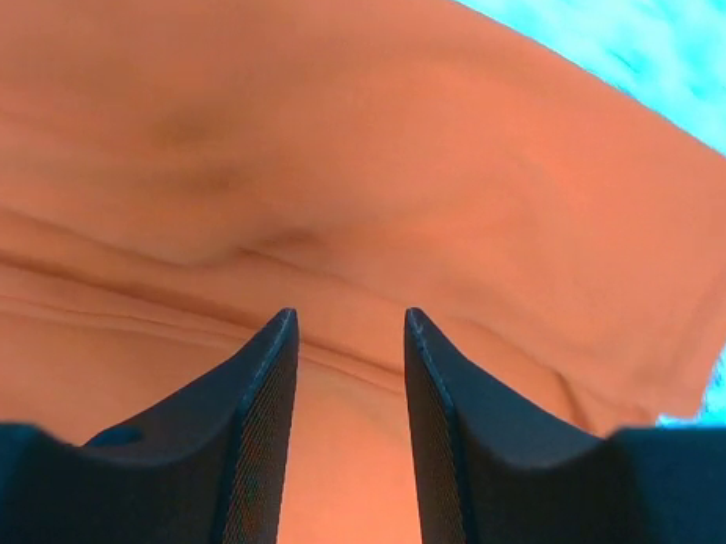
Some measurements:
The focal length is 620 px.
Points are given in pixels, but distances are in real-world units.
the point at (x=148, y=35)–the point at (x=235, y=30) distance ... 24 mm
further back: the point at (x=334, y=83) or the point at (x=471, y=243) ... the point at (x=471, y=243)
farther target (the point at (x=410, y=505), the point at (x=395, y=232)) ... the point at (x=410, y=505)
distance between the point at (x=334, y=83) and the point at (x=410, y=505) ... 158 mm
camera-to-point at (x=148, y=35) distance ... 163 mm
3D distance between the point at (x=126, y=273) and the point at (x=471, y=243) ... 111 mm
